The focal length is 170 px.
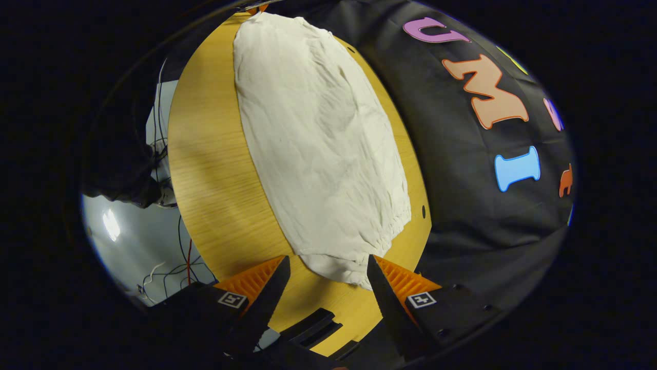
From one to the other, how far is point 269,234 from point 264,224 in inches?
0.46

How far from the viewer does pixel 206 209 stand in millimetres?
102

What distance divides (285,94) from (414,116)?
23.95 inches

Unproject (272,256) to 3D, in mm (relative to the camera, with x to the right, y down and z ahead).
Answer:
(-54, 71, 136)

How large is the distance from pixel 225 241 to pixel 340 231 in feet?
0.426

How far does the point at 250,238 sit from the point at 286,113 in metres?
0.152

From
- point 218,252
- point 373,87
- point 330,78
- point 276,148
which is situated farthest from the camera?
point 373,87

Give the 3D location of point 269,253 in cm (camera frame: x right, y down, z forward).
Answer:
(-5.5, 6.8, 13.5)

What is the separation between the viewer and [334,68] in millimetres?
228

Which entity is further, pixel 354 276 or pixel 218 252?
pixel 354 276

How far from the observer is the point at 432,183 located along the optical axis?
2.054 ft

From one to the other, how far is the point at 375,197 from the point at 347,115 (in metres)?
0.152

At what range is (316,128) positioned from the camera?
0.191 metres

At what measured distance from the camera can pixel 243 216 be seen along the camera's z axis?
0.125 metres

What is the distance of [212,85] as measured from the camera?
0.339 ft

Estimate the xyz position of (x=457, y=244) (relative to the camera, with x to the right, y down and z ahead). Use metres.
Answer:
(0.670, 0.328, 0.620)

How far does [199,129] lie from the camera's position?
10.1 cm

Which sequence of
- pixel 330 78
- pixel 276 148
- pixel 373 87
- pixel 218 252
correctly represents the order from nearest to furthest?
pixel 218 252, pixel 276 148, pixel 330 78, pixel 373 87

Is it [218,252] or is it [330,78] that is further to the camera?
[330,78]

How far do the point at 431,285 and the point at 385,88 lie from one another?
31.68 inches

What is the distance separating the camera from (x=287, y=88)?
168mm

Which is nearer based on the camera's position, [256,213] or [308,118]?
[256,213]

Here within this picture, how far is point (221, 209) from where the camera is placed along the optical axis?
0.112 meters
